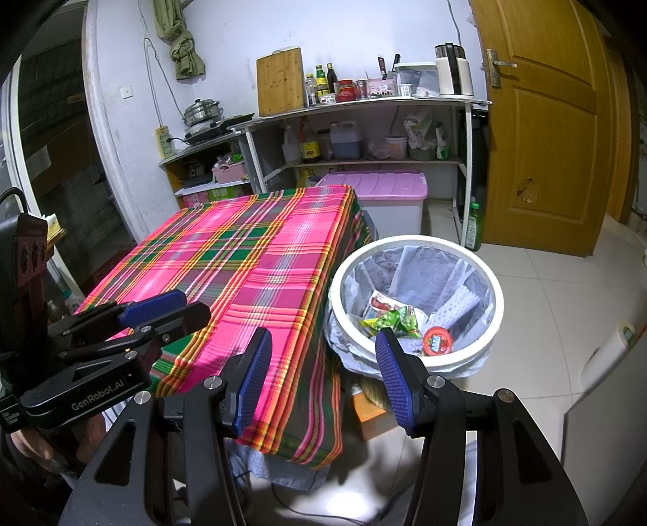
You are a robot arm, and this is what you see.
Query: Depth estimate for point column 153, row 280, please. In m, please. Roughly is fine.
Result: 0.41 m from the camera.
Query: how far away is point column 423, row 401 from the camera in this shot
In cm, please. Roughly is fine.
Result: Around 7 cm.
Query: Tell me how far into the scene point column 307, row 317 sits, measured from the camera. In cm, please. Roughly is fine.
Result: Around 28 cm.
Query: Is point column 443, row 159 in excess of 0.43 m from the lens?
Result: Yes.
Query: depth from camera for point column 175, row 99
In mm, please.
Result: It's about 1220 mm away.
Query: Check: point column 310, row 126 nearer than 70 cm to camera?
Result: No.
